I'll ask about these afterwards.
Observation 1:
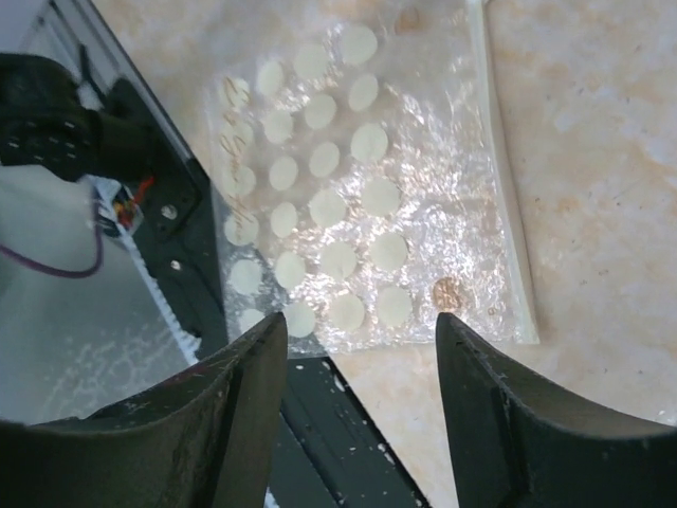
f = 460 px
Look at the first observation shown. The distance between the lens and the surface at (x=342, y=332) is 36.7 cm.
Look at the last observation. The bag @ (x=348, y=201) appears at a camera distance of 36.9 cm.
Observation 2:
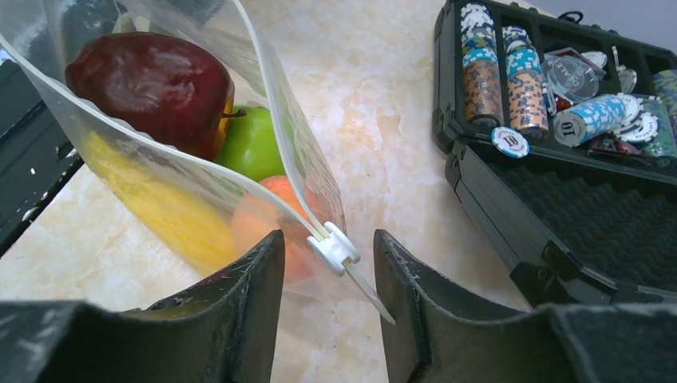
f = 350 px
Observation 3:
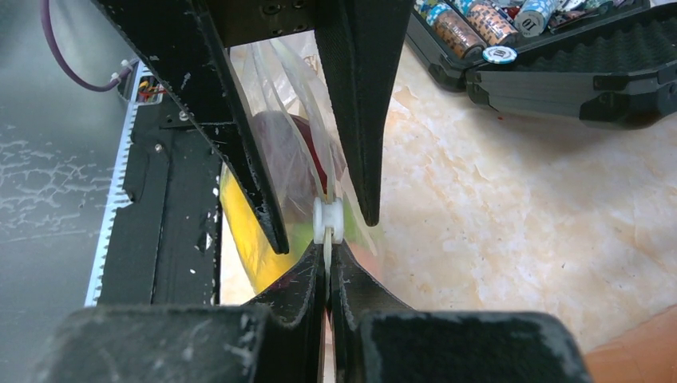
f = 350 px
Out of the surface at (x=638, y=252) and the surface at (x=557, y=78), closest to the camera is the surface at (x=557, y=78).
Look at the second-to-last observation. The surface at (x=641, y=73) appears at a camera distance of 43.3 cm.
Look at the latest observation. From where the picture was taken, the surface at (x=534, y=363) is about 3.1 cm away.
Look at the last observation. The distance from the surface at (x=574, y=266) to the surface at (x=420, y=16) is 37.0 cm.
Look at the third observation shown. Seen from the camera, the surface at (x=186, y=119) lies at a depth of 44.4 cm.
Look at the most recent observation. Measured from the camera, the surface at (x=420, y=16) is 47.8 cm away.
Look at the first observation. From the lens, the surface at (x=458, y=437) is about 10.7 cm away.
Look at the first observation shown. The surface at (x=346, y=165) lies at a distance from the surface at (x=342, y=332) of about 13.4 cm.
